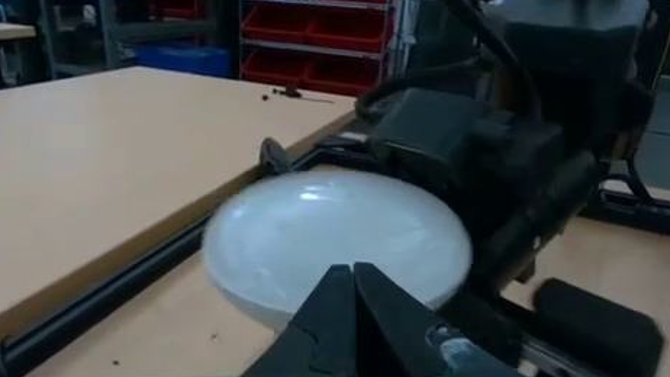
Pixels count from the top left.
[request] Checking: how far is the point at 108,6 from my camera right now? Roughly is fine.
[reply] ~346 centimetres.
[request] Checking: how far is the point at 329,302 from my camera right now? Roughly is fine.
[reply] ~8 centimetres.
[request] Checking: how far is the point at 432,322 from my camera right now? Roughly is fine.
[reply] ~8 centimetres.
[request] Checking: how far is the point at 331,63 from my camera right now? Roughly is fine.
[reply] ~354 centimetres.
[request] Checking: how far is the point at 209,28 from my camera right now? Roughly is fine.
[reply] ~415 centimetres.
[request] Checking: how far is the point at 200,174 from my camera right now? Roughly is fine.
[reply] ~65 centimetres.
